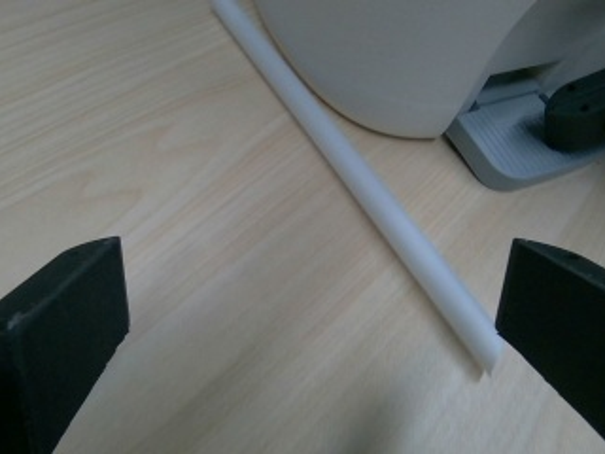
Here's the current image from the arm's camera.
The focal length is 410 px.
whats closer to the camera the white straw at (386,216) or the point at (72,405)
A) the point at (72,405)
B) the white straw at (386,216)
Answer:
A)
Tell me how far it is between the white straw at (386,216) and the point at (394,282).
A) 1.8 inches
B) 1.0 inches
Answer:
B)
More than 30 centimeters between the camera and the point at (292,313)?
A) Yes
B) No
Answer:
B)
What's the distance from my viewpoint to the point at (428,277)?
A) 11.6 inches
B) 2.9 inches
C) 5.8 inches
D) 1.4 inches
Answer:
C)
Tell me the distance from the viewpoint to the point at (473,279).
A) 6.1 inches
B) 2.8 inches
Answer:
A)
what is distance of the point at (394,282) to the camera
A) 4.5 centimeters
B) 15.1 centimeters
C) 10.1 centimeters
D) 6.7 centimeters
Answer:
B)
